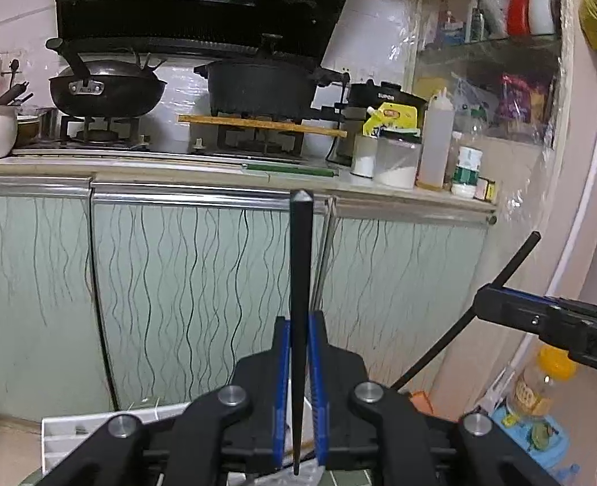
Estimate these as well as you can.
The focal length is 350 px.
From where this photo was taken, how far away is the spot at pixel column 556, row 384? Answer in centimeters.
Roughly 66cm

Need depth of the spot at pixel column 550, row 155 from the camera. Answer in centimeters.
Roughly 60cm

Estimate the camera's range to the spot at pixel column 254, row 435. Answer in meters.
Roughly 0.07m

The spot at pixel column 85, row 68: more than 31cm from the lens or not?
Yes

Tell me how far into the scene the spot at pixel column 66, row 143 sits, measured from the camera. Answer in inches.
Roughly 26in

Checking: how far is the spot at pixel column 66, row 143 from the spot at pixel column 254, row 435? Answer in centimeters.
Roughly 84cm

